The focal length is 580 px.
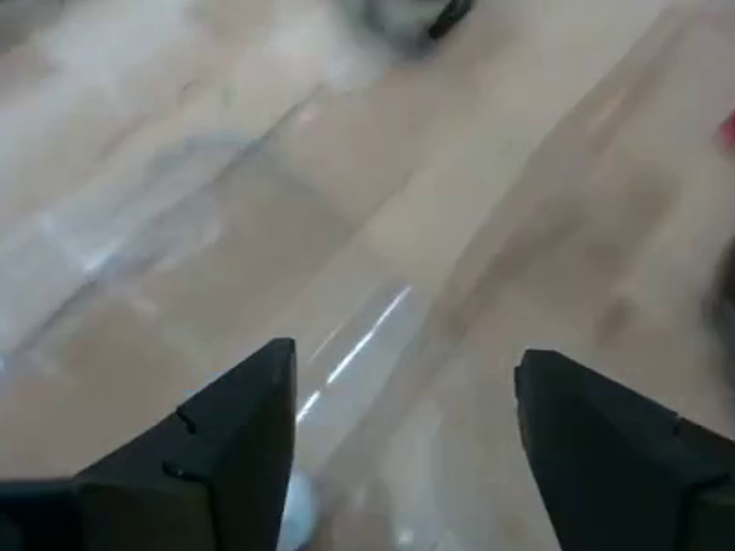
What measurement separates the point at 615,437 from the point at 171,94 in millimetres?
209

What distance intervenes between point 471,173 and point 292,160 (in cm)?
7.1

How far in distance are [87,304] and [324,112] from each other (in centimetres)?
11.6

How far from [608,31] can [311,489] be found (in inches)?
9.84

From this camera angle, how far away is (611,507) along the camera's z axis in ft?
0.246

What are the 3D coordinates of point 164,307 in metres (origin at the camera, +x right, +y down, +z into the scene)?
(-0.066, 0.011, 0.190)

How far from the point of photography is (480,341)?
201 mm

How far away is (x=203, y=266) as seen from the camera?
0.648ft

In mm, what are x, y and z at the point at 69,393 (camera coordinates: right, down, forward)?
(-90, 36, 174)

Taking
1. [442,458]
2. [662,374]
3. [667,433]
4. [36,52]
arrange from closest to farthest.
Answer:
[667,433] < [442,458] < [662,374] < [36,52]

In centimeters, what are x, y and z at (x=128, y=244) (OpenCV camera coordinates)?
(-8.2, -1.1, 19.7)

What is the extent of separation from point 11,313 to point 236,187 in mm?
84

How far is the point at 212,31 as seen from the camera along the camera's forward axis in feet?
0.801

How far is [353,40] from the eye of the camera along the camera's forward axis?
0.253 metres

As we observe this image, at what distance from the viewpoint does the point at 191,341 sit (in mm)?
186

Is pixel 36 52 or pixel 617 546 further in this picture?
pixel 36 52

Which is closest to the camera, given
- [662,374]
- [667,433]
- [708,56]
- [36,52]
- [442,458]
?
[667,433]

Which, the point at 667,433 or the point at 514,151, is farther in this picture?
the point at 514,151

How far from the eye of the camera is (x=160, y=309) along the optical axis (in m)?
0.189

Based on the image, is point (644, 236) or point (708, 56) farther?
point (708, 56)

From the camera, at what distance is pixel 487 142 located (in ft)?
0.787

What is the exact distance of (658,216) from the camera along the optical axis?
23.6 centimetres

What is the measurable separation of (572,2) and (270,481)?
0.286 meters
